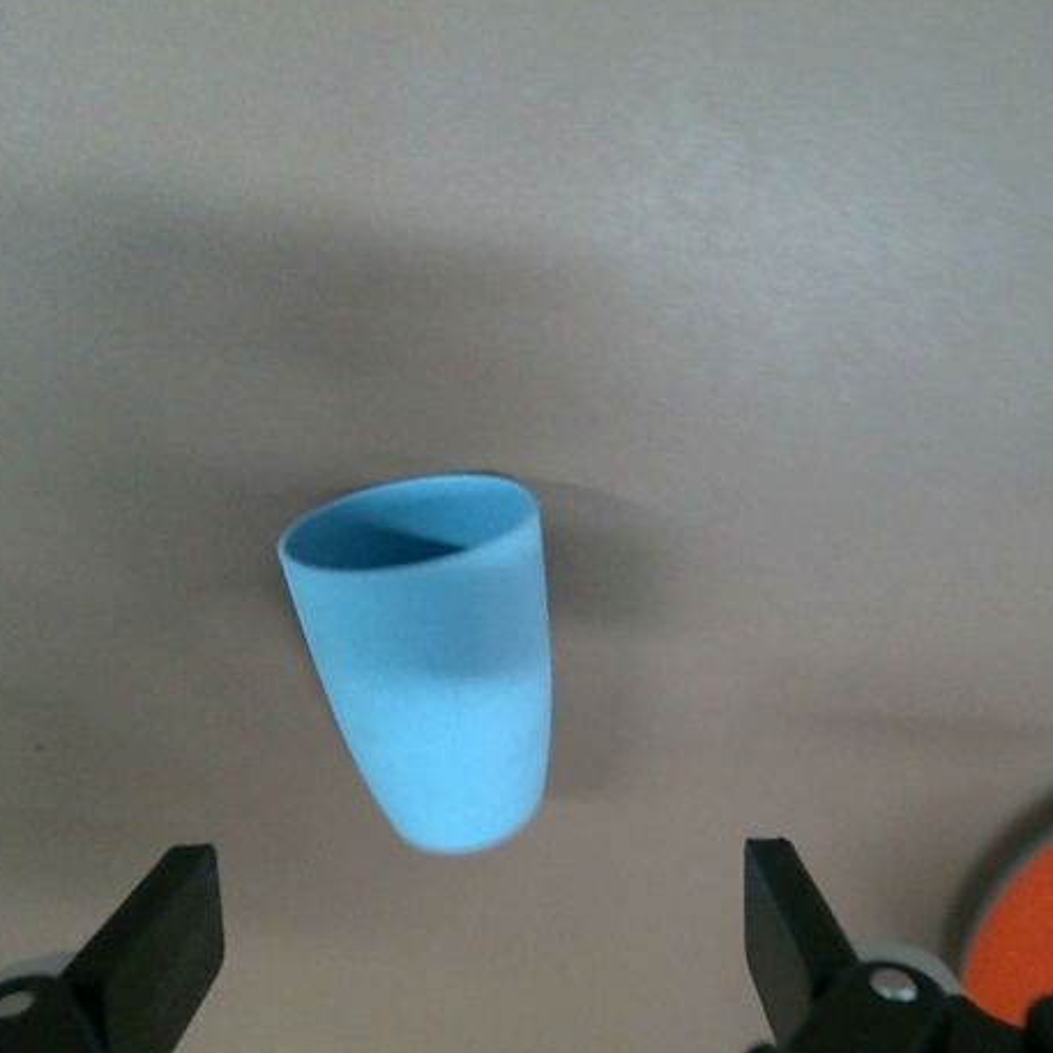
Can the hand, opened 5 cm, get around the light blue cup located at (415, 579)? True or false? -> false
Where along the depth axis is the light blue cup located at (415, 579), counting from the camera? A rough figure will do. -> approx. 23 cm
